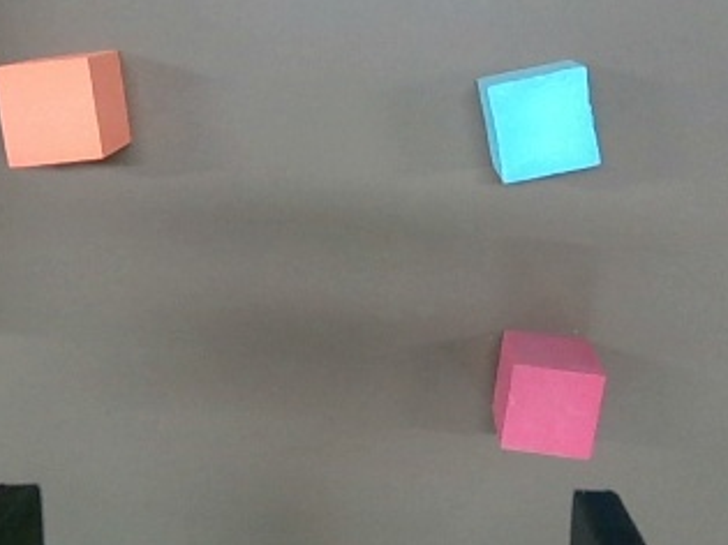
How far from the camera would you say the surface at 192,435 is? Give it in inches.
26.0 inches.

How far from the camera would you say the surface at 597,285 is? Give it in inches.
24.1 inches.

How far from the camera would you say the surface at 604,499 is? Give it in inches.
5.7 inches.

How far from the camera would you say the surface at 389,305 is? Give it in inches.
24.5 inches.

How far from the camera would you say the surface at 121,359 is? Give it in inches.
25.3 inches.

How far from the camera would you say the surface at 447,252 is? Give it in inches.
24.0 inches.

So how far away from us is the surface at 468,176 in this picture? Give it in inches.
23.3 inches.

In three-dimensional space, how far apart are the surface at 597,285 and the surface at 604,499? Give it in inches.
19.0 inches.

